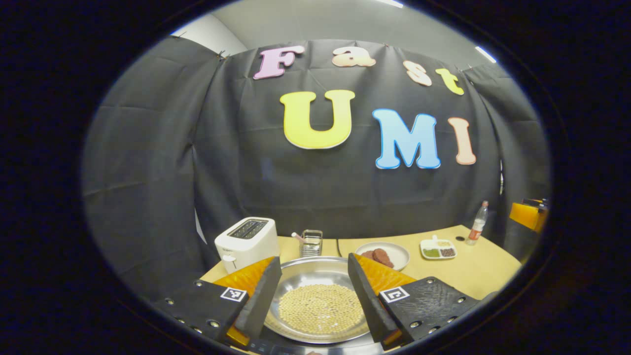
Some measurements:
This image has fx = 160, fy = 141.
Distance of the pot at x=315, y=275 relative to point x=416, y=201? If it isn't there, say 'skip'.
640 mm
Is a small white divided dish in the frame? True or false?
True
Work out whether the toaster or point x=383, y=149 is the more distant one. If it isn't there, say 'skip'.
Point x=383, y=149
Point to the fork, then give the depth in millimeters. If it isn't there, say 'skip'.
skip
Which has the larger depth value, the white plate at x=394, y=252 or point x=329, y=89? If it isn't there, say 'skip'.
Point x=329, y=89
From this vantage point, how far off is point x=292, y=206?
729 mm
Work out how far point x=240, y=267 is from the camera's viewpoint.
337 mm
